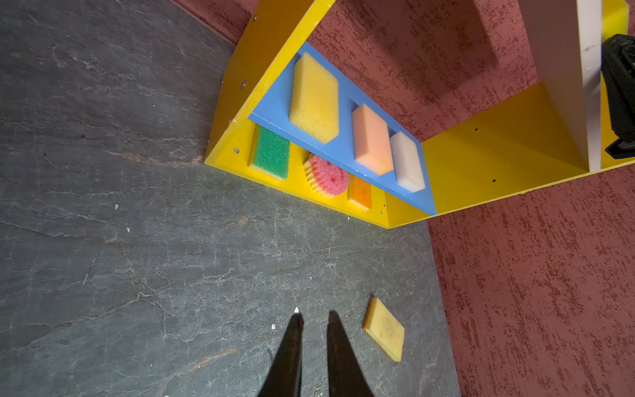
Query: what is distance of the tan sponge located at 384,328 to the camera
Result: 18.8 in
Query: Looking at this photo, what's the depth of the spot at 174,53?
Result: 14.8 in
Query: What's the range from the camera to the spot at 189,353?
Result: 10.6 in
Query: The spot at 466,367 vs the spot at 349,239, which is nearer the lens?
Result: the spot at 349,239
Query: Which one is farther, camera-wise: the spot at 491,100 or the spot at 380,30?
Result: the spot at 491,100
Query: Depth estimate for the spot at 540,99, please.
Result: 17.6 in
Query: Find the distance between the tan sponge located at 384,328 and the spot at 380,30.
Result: 23.2 in
